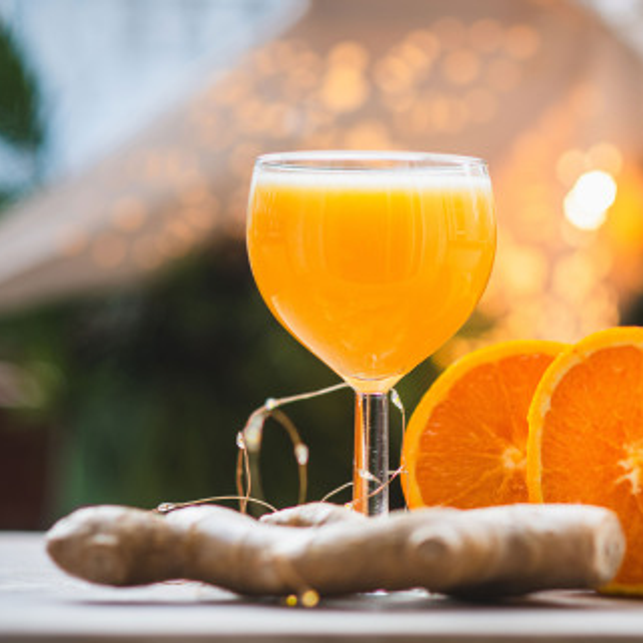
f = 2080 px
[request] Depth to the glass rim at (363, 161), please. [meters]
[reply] ~0.63 meters
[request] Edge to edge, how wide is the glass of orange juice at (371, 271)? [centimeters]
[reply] ~7 centimeters
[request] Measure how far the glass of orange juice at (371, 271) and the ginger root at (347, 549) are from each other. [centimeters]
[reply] ~11 centimeters
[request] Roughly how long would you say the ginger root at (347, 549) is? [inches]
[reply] ~6 inches
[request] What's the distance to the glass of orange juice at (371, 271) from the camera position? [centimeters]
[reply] ~63 centimeters
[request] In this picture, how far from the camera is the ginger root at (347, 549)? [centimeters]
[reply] ~55 centimeters
